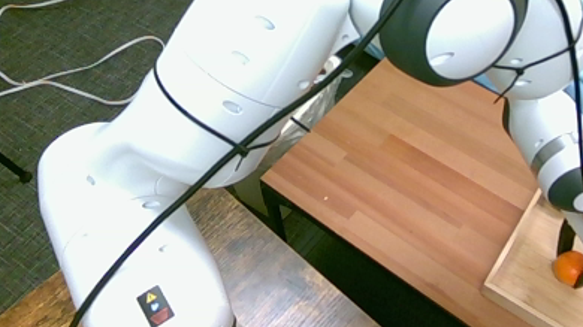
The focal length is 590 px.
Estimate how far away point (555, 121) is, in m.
0.73
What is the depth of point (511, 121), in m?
0.77
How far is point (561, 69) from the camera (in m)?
0.53
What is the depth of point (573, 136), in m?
0.71
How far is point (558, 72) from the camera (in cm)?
53.2
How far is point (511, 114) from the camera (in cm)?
76.7
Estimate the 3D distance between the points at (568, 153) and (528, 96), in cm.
17.8
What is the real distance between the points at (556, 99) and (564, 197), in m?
0.13
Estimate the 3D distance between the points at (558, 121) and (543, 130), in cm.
2.1
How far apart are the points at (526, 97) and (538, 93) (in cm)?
1.4
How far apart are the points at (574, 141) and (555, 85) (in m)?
0.19
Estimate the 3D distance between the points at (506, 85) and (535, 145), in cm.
20.7
